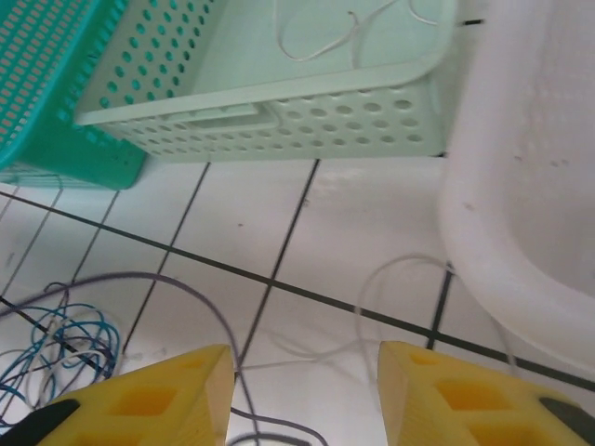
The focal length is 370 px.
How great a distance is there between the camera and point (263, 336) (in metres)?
0.219

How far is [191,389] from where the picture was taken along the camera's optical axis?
6.8 centimetres

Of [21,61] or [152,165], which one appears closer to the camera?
[152,165]

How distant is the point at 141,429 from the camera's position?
58 mm

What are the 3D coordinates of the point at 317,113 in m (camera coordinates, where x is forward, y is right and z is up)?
(0.194, 0.011, 0.060)

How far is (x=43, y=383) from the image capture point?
0.290 metres

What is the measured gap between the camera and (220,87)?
1.084ft

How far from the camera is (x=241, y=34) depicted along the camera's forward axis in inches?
13.71

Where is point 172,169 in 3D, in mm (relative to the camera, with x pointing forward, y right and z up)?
(320, -109, 50)

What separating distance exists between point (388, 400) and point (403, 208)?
142mm

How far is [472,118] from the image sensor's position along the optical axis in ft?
0.318

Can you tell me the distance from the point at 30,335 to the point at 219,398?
1.084ft

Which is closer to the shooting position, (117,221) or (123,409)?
(123,409)

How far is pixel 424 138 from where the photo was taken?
0.643 feet

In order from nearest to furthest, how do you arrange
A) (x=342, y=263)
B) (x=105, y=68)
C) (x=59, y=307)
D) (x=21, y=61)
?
(x=342, y=263)
(x=105, y=68)
(x=59, y=307)
(x=21, y=61)

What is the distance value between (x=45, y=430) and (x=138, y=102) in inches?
11.48

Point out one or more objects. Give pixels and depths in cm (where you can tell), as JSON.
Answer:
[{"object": "pale green basket", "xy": [280, 121], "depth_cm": 20.9}, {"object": "white wire", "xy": [382, 268]}, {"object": "pale wire", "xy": [351, 29]}]

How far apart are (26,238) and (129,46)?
9.55 inches
